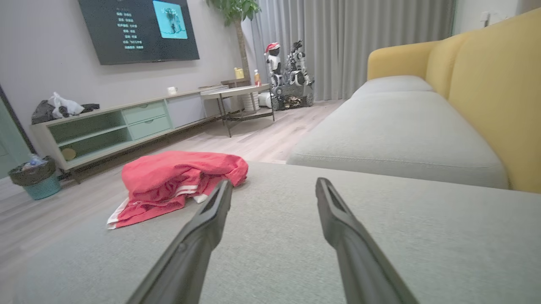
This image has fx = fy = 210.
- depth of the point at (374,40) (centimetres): 300.2
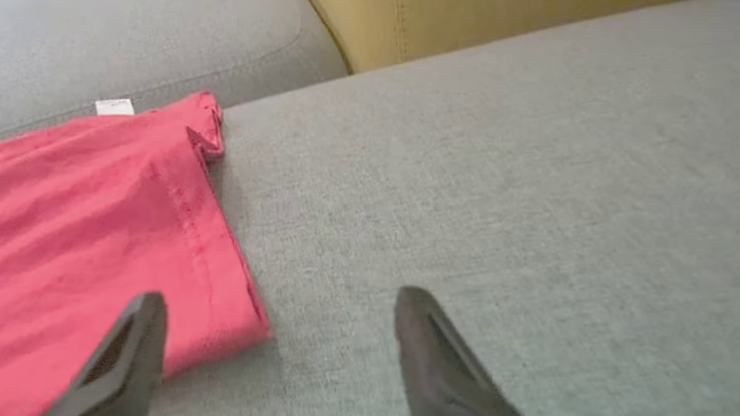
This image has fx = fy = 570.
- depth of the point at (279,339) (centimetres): 17.6
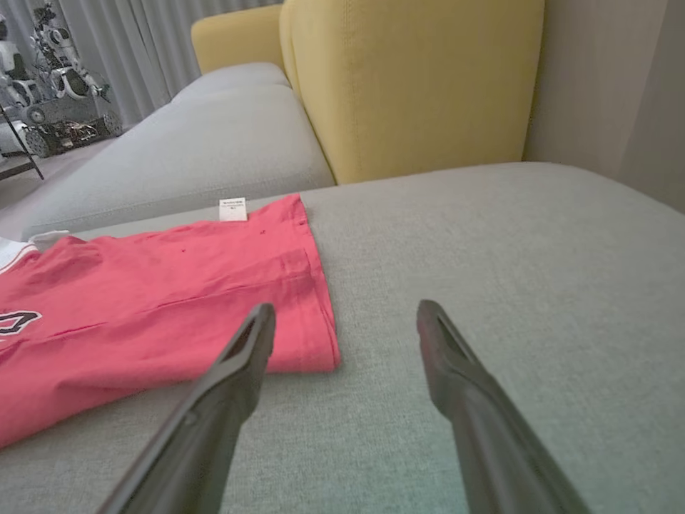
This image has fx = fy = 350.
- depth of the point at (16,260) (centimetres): 32.4
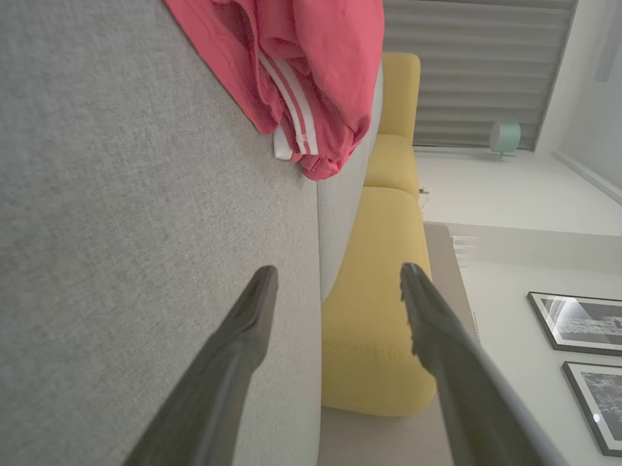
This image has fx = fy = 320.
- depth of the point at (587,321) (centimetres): 150.5
